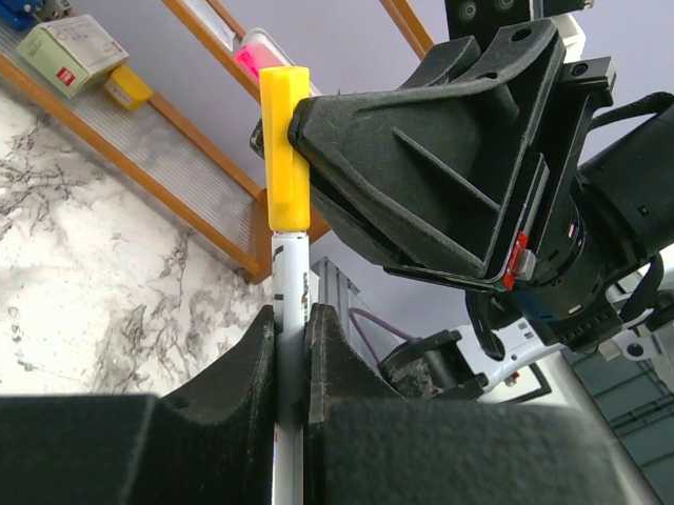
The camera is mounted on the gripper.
Q: Can you tell how far the point at (101,347) is from the camera, in cm? Number only.
A: 29.7
Q: Q: distance between the thin white-grey pen at (290,271) and the yellow pen cap at (284,147), in cm? Number only.
A: 3.1
Q: the point at (133,124) or the thin white-grey pen at (290,271) nearer to camera
A: thin white-grey pen at (290,271)
Q: From where this photo was taken, how far away is the point at (136,284), in cm? Number only.
A: 36.0
